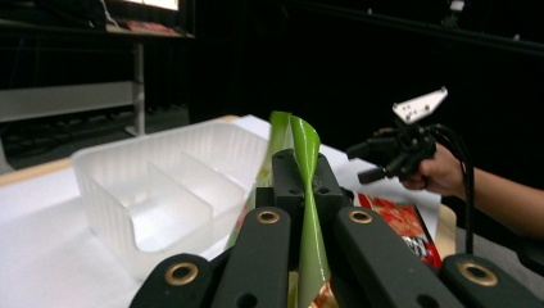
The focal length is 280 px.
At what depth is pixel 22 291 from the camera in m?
0.25

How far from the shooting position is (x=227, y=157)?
47.2 centimetres

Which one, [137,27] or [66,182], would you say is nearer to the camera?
[66,182]

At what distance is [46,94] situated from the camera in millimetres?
1435

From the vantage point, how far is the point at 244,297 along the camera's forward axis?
49 mm

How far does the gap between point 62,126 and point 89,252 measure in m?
1.98

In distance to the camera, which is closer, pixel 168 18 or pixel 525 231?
pixel 525 231

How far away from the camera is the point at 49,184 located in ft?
1.23

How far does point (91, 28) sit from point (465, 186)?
4.145 feet

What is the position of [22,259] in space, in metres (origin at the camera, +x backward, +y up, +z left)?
(-0.275, -0.105, 0.248)

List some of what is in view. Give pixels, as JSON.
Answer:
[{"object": "thin film", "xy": [307, 193]}]

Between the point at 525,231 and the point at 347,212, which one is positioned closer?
the point at 347,212

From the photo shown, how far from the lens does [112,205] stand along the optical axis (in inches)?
9.85

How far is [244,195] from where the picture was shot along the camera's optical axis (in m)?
0.35

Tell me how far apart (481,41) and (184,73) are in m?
2.14

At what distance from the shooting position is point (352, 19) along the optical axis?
129.1 cm

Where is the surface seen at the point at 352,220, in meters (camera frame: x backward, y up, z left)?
(-0.072, -0.017, -0.021)

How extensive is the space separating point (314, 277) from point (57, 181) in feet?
1.44
